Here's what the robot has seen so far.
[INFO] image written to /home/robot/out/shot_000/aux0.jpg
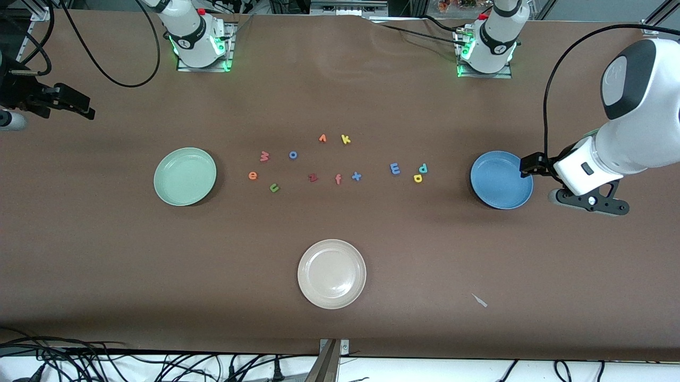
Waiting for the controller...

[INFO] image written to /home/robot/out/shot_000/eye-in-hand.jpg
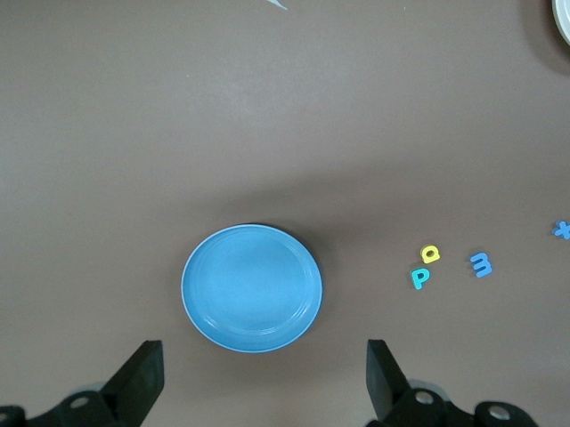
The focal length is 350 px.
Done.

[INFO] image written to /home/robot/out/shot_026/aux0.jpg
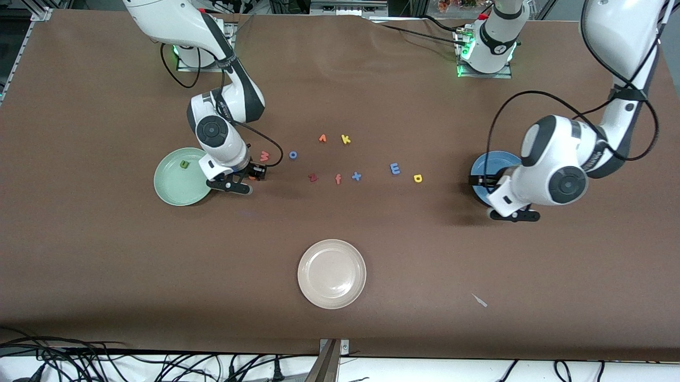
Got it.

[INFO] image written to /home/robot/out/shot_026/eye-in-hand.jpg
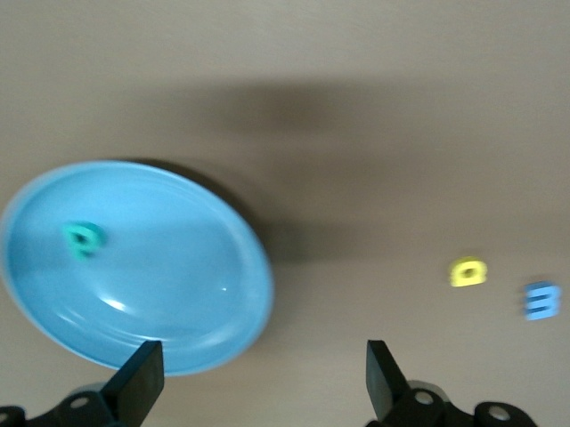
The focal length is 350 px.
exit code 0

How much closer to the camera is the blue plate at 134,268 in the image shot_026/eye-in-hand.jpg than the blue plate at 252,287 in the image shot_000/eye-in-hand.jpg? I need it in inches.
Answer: 8.9 inches
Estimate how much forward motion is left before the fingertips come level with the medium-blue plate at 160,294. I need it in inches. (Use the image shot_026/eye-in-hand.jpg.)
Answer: 4.9 inches
